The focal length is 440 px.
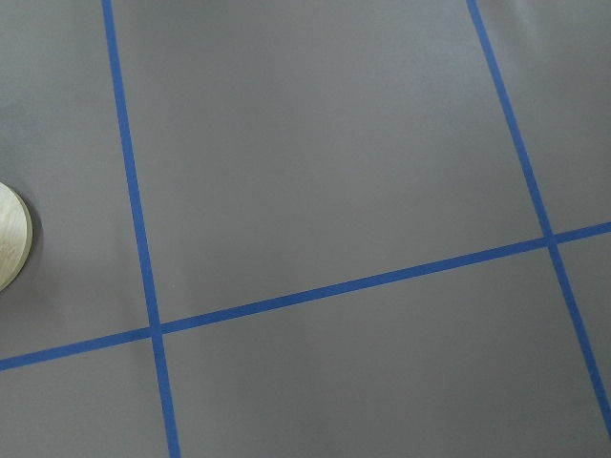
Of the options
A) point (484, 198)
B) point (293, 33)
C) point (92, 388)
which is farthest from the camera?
point (293, 33)

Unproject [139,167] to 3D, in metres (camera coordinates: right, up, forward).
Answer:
(-0.170, 0.066, 0.455)

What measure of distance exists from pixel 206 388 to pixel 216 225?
15.6 centimetres

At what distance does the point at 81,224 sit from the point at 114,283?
69 millimetres

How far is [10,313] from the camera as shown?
1.389 ft

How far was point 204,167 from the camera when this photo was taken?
0.456 metres

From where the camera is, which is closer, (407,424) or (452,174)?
(407,424)

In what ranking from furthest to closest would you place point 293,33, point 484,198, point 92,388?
1. point 293,33
2. point 484,198
3. point 92,388

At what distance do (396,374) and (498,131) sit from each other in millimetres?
274

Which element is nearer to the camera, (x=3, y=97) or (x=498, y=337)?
(x=498, y=337)

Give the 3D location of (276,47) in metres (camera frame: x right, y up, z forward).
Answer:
(-0.032, 0.201, 0.484)

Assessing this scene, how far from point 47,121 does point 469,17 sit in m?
0.471

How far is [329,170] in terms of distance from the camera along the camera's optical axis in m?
0.459

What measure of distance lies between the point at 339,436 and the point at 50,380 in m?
0.274

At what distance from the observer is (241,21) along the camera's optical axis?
49.0 cm

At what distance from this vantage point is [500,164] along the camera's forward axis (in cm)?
46.4

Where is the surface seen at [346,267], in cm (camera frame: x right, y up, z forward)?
(4.0, -3.6, 43.9)

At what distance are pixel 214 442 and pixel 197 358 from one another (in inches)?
3.02

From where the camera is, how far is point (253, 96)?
47.3cm

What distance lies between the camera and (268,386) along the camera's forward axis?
41.6 cm

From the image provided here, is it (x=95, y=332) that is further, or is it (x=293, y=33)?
(x=293, y=33)

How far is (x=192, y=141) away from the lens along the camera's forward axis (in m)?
0.461

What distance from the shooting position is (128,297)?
1.407ft
